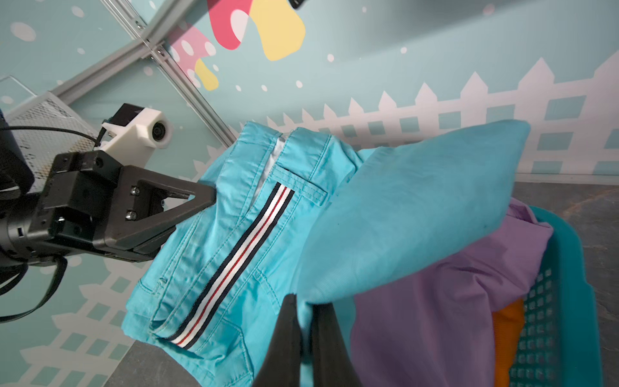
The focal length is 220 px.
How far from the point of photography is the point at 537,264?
0.186 meters

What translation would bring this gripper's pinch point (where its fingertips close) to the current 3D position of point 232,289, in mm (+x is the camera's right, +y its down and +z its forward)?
(-56, 21, 72)

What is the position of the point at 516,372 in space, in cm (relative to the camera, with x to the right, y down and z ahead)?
(18.5, 14.9, 19.0)

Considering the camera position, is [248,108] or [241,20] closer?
[241,20]

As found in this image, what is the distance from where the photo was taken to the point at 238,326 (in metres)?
0.164

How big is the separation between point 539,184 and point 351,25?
0.353 metres

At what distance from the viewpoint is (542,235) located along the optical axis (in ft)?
0.605

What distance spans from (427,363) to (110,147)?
340 millimetres

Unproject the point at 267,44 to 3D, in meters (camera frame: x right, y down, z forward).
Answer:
(-0.071, -0.256, 0.409)

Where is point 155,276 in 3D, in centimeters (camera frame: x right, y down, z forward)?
(-11.5, 6.2, 16.5)

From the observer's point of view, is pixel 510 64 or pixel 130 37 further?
pixel 130 37

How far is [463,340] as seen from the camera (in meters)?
0.181

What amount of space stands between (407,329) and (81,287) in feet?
2.155

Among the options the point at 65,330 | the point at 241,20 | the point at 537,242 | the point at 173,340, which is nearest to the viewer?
the point at 173,340

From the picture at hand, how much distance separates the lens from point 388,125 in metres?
0.413

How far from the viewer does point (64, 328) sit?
463 mm

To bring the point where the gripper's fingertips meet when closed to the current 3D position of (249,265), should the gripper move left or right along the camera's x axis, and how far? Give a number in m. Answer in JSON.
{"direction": "left", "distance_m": 0.045}

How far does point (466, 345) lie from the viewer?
17.9 centimetres

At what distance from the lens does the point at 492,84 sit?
0.967 ft

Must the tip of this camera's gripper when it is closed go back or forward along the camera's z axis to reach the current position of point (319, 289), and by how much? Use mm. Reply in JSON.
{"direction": "back", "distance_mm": 20}

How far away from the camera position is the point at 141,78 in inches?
21.09

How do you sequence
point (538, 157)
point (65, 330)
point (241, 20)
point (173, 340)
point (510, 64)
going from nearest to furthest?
point (173, 340) → point (510, 64) → point (538, 157) → point (241, 20) → point (65, 330)

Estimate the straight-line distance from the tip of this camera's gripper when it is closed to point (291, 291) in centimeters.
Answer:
2.5

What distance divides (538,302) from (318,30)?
0.413 meters

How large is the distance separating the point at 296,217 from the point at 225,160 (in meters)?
0.089

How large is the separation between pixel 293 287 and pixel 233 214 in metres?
0.084

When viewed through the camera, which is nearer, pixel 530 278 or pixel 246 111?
pixel 530 278
